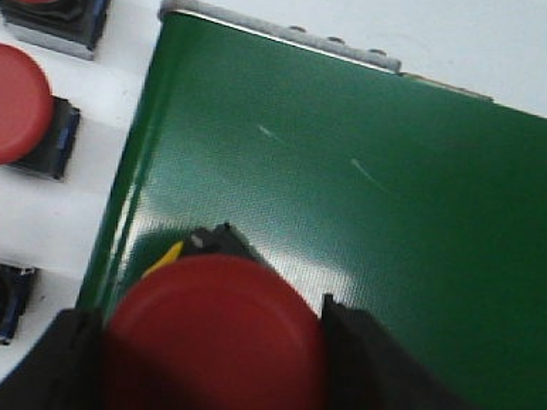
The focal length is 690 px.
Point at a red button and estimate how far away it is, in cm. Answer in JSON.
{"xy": [214, 370], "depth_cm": 11.1}
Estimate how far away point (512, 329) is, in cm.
22.3
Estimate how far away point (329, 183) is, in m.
0.224
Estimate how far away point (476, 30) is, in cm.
30.3
